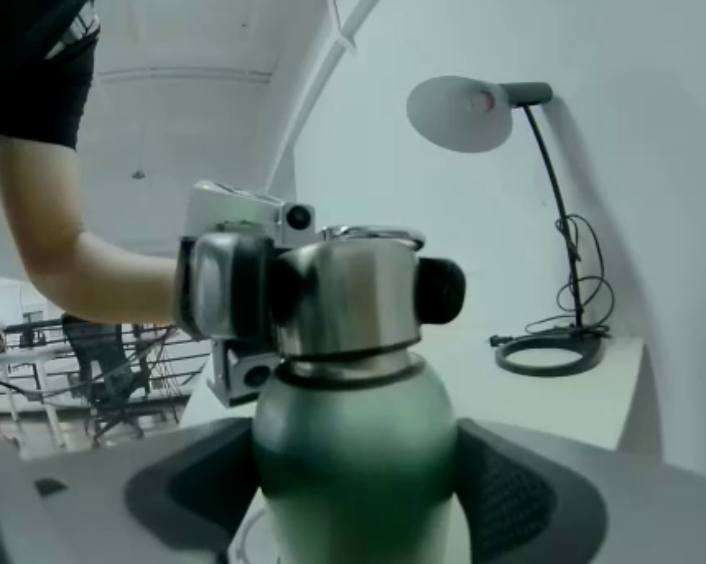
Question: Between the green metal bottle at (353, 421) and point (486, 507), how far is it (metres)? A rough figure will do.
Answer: 0.06 m

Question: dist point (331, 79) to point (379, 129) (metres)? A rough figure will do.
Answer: 0.73 m

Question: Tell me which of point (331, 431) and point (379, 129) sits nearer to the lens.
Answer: point (331, 431)

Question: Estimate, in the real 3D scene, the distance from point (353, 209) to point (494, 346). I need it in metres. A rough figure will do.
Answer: 0.90 m

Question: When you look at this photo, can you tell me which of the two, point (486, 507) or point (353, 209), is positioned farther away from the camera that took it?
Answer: point (353, 209)

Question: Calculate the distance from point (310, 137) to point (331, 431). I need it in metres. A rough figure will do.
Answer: 1.92 m

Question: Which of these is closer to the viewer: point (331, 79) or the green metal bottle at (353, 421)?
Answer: the green metal bottle at (353, 421)

